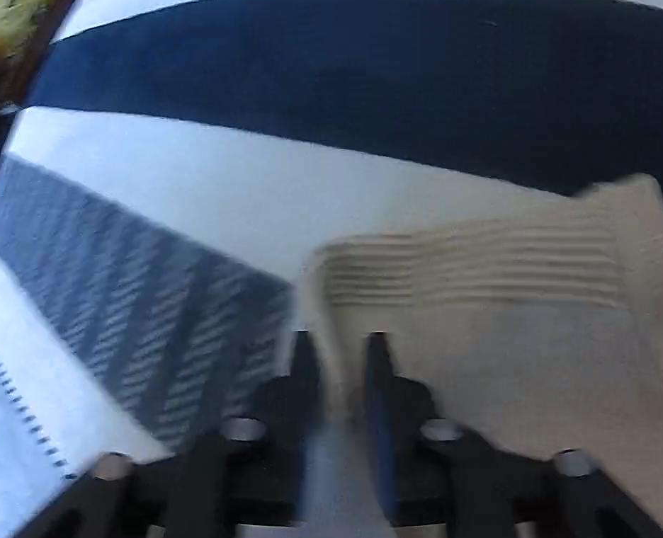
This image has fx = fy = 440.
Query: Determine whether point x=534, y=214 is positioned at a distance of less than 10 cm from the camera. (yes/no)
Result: No.
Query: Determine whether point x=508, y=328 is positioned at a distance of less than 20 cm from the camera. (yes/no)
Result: Yes.
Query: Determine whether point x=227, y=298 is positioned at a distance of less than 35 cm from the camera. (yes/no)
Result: Yes.
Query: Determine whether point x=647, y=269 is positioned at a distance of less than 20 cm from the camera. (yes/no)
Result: Yes.
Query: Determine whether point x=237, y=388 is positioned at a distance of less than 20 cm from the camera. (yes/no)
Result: Yes.
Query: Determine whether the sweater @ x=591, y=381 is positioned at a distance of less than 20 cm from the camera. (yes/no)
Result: Yes.
